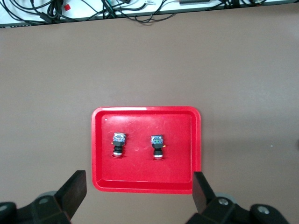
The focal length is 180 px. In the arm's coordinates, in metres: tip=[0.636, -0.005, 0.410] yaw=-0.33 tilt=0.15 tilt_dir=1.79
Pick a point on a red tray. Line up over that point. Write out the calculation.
Red tray: at (146, 184)
Where the gripper would land: (158, 139)
Offset right in the picture ≈ -0.043 m
Offset up in the picture ≈ -0.143 m
Picture right, in the arm's axes = (cos(yaw), sin(yaw)) = (cos(-0.33), sin(-0.33)) = (0.946, -0.324)
Picture up, in the arm's axes = (-sin(yaw), cos(yaw)) = (0.324, 0.946)
Move = offset right × picture right + offset up × picture up = -0.043 × (0.946, -0.324) + (-0.143) × (0.324, 0.946) = (-0.087, -0.121) m
Target = tip + move = (0.636, -0.005) + (-0.087, -0.121) = (0.549, -0.126) m
Length of the move = √((-0.087)² + (-0.121)²) = 0.149 m
Lined up already (within 0.02 m)? 0.149 ≥ 0.02, so no
